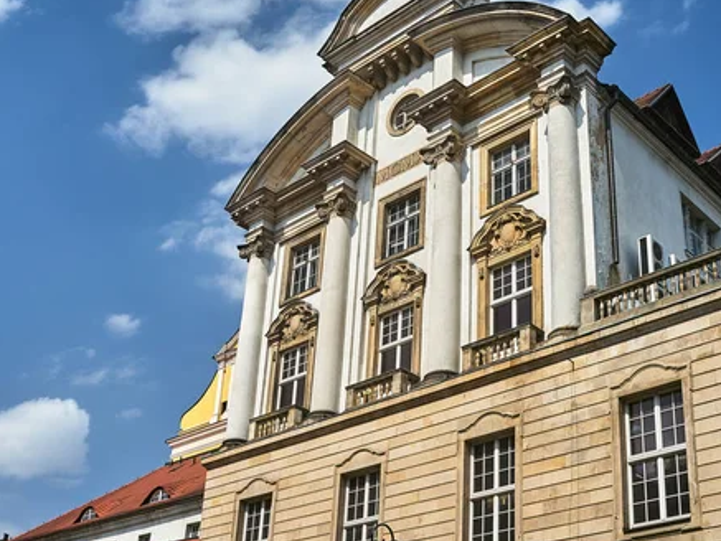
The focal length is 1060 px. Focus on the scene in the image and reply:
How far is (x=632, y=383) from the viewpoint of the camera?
65.4 feet

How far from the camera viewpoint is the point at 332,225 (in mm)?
29905

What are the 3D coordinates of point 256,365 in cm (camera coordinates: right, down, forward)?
(-303, 277, 3092)

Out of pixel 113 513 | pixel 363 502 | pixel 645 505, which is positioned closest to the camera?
pixel 645 505

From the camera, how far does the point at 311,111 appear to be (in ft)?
108

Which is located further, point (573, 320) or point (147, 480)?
point (147, 480)

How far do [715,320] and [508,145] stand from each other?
8749 millimetres

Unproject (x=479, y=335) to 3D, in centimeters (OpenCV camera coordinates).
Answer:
(273, 150, 2424)

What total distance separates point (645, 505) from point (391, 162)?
1361cm

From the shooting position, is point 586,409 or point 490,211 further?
point 490,211

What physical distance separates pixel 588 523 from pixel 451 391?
4.96 metres

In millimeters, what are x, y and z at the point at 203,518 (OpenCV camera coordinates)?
(-4277, 6779, 28930)

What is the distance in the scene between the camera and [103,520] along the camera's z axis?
137 feet

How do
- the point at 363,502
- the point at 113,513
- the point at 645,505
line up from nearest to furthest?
the point at 645,505
the point at 363,502
the point at 113,513

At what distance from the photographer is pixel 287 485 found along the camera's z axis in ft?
87.9

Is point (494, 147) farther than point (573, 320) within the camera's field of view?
Yes

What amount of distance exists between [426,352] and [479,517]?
4.47 meters

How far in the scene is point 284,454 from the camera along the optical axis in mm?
27408

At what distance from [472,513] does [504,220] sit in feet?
23.2

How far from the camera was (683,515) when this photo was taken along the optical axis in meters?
18.3

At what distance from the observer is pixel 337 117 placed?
32.1m

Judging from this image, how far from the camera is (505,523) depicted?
21364mm

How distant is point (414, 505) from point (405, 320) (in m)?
5.35
